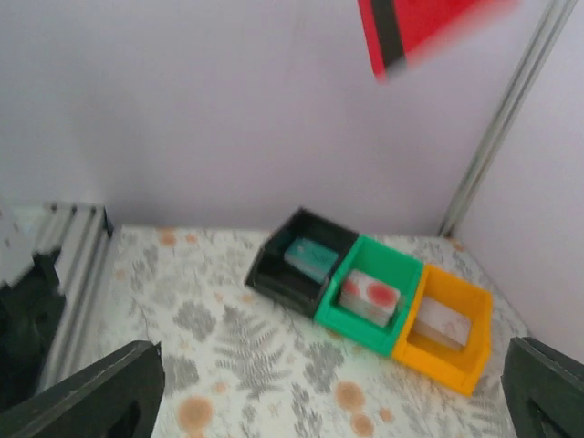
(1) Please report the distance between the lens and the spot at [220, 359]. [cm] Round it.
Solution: 53 centimeters
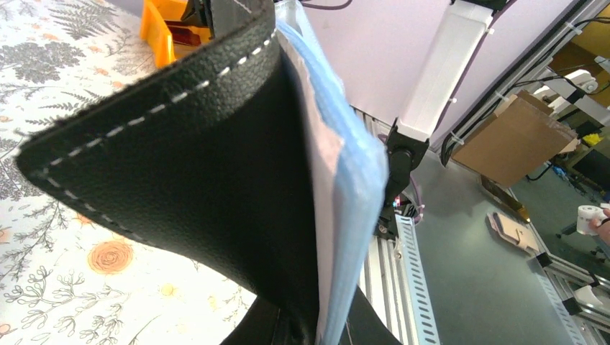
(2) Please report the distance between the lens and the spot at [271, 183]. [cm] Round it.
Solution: 6 centimeters
